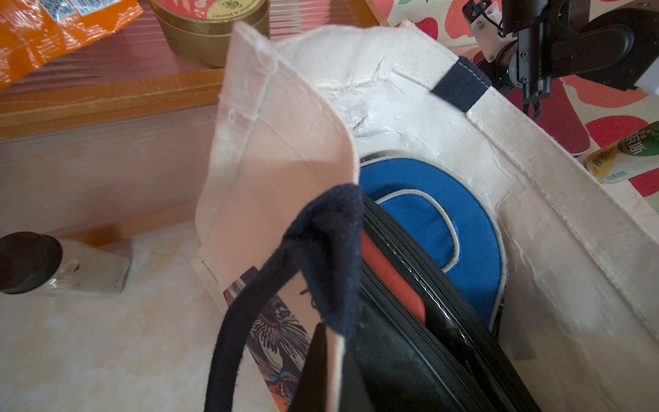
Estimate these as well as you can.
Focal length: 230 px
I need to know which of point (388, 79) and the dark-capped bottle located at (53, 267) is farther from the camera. dark-capped bottle located at (53, 267)
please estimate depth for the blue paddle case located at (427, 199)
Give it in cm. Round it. 20
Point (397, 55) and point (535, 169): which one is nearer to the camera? point (397, 55)
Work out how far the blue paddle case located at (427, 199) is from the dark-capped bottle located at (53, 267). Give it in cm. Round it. 31
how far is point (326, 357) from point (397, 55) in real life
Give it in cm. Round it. 15
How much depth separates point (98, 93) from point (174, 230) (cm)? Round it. 12
